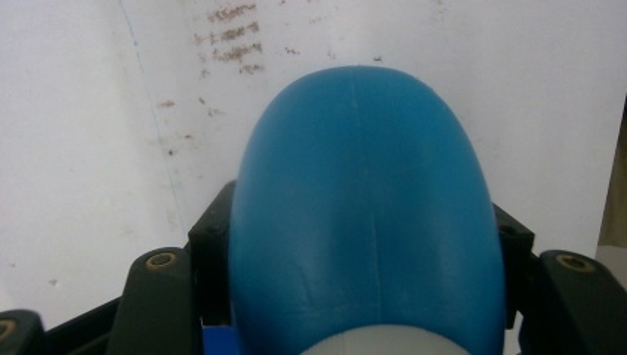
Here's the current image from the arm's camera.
range to the spot at [543, 178] = 220 millimetres
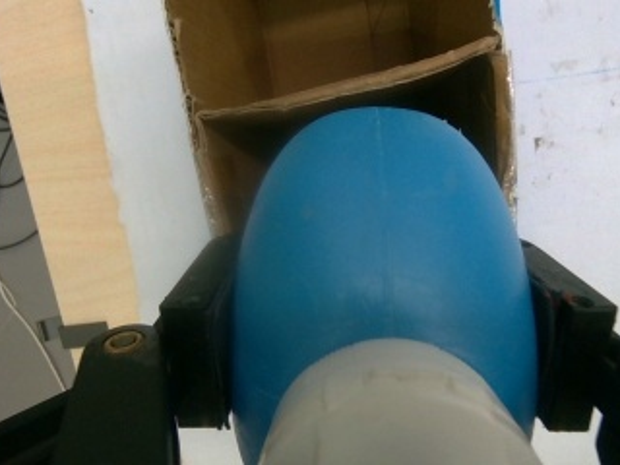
range to the spot at [45, 372] = 1162 millimetres
